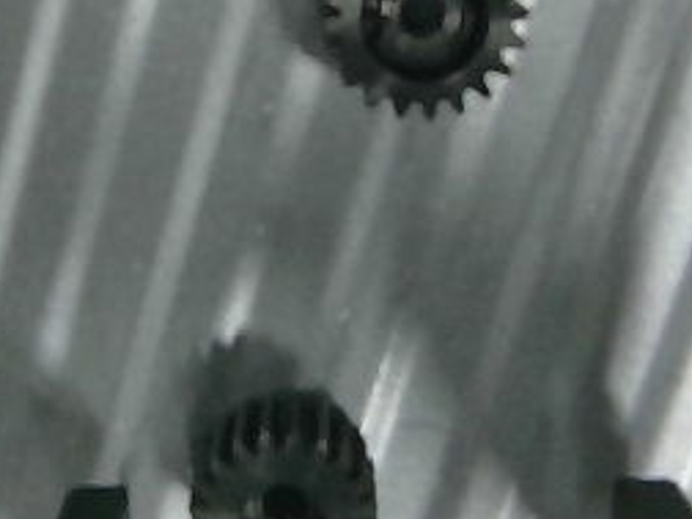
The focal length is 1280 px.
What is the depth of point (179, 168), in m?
0.144
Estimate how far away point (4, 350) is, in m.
0.148
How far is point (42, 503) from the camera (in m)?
0.152
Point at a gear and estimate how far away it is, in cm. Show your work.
Pixel: (284, 506)
Edge pixels: (193, 497), (374, 497)
Size in pixels = 374 - 193 = 181 px
Real size ≈ 2.0 cm
Depth = focal length · real size / size in pixels = 1280 · 2.0 / 181 = 14.1 cm
